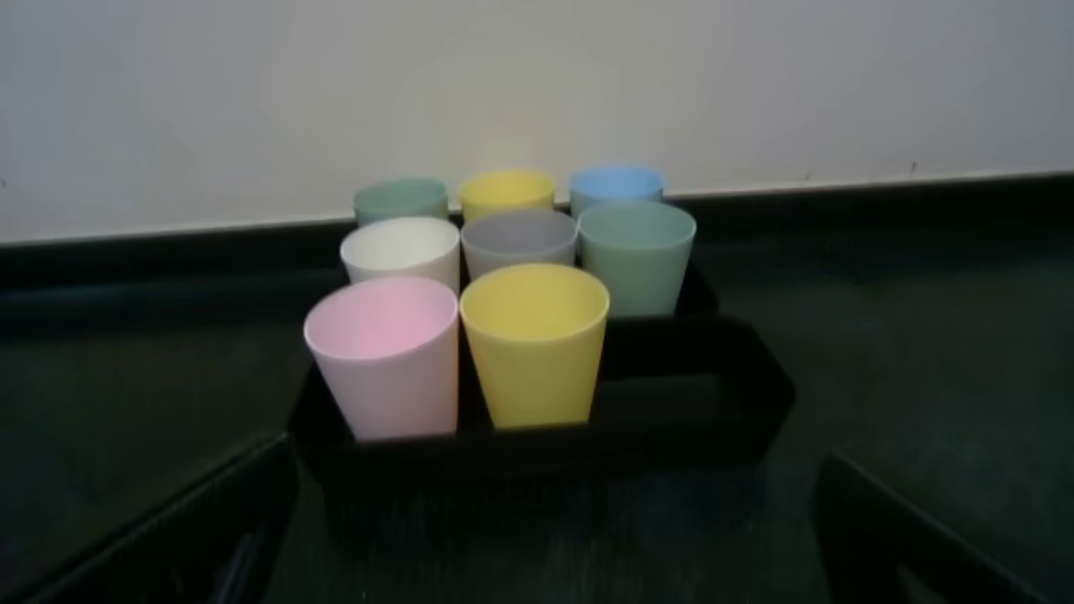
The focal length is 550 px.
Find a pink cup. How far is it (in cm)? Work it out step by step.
Pixel: (381, 326)
Edge pixels: (380, 279), (380, 438)
Span in pixels = 438 - 279 = 159 px
True span ≈ 9.0 cm
Depth = focal length × true span / span in pixels = 550 × 9.0 / 159 = 31.1 cm
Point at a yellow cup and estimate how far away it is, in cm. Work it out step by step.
Pixel: (534, 304)
Edge pixels: (531, 264), (543, 423)
Span in pixels = √((543 - 531)² + (423 - 264)²) = 159 px
True span ≈ 9.3 cm
Depth = focal length × true span / span in pixels = 550 × 9.3 / 159 = 32.2 cm
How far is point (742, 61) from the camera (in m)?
0.485
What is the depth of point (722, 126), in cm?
51.2
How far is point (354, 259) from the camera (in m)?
0.365
